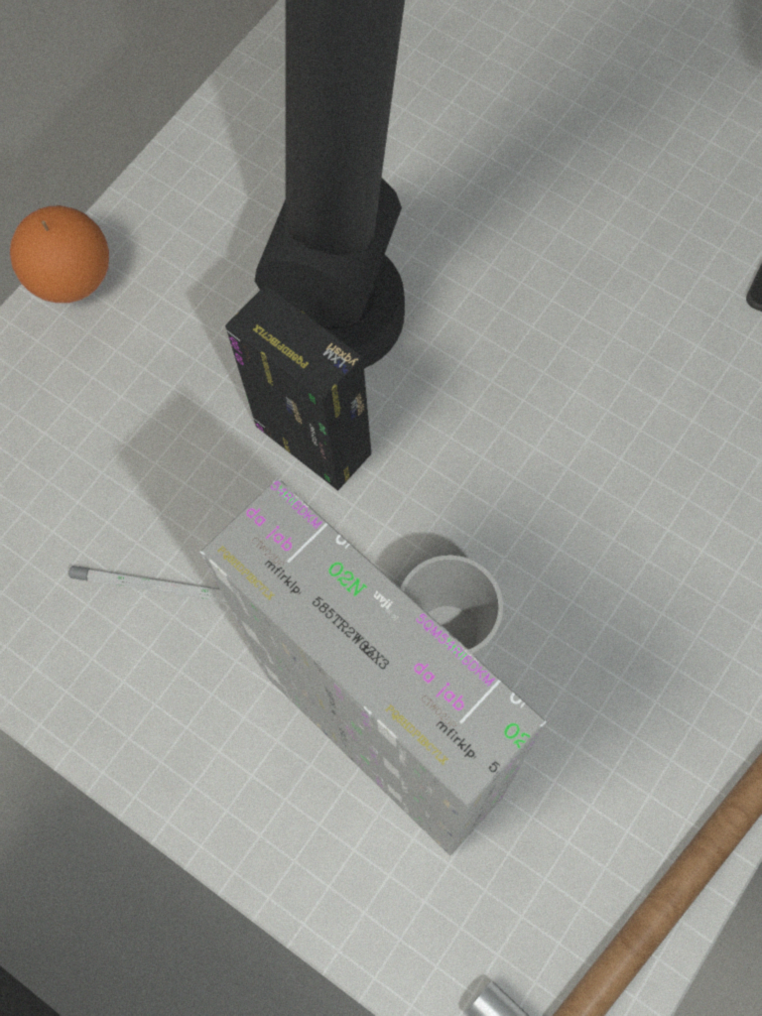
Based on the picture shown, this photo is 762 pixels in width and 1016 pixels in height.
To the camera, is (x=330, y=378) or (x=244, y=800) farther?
(x=244, y=800)

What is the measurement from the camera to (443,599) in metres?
0.86

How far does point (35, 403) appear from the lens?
941 mm

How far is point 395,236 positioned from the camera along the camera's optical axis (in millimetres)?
985

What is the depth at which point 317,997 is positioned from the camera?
1.64 m

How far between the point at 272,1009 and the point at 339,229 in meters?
1.22

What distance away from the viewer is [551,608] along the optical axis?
871 mm

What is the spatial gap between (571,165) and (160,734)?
574 mm

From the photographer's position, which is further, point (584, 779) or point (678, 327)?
point (678, 327)

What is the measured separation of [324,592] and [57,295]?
0.47m

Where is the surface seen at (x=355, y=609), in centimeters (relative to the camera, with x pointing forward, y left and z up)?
(56.8, 1.2, -4.9)

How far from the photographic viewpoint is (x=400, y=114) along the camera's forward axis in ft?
3.37

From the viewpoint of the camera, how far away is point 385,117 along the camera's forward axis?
27.63 inches

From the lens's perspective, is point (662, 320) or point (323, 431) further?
point (662, 320)

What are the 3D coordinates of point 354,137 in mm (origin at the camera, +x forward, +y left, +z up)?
(694, 15, 216)

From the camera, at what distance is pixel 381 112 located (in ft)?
2.25

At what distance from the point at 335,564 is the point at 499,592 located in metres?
0.24
